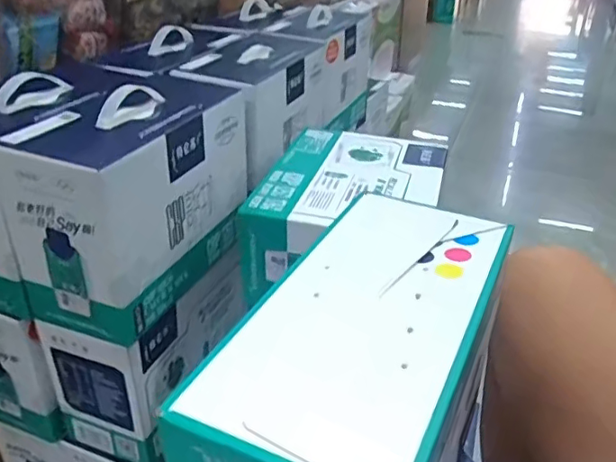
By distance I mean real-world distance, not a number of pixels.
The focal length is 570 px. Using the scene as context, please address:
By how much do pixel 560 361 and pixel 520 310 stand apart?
0.180ft

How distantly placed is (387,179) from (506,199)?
135.3 cm

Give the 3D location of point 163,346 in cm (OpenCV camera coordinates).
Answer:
(-17.1, 13.7, 69.6)

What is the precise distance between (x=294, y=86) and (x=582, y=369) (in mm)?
592

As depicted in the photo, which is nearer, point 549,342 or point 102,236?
point 549,342

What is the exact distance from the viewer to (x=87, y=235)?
0.567 metres

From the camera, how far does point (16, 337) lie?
694 mm

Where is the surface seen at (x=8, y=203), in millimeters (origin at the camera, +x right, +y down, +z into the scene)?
(-295, -27, 589)

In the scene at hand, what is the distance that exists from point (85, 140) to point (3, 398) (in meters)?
0.388

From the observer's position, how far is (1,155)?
560mm

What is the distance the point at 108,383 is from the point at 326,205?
328mm

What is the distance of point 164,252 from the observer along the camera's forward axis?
0.644m

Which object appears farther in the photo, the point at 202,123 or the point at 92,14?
the point at 92,14

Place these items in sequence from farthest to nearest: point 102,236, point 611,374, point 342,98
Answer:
point 342,98 > point 102,236 > point 611,374

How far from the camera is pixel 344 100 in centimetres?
121.4

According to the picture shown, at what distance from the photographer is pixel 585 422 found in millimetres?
456

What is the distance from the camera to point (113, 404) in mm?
703

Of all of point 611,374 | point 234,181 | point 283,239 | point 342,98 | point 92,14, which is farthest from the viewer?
point 342,98

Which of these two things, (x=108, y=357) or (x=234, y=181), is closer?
(x=108, y=357)

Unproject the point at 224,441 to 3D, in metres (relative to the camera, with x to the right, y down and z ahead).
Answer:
(-0.039, 0.099, 0.272)

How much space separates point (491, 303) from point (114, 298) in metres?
0.376

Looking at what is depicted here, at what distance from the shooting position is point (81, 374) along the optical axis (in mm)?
694

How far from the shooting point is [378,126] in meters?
1.579
